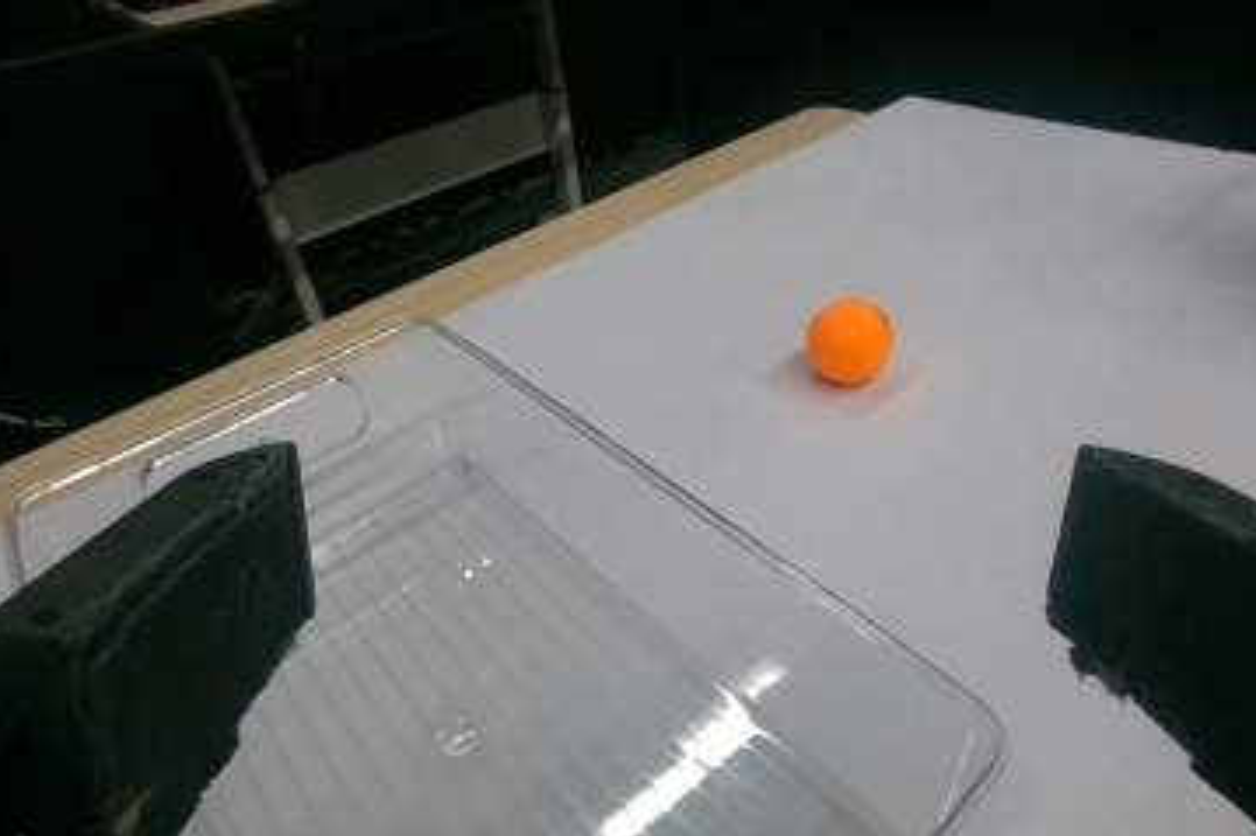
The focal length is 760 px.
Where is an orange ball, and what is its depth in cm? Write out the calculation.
Pixel: (851, 337)
Edges: (806, 341), (890, 341)
Size in pixels = 890 - 806 = 84 px
Physical size ≈ 3.9 cm
Distance = focal length * physical size / size in pixels = 760 * 3.9 / 84 = 35.3 cm
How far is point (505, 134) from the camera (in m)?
1.977
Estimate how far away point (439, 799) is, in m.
0.235
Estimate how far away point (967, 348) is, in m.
0.399
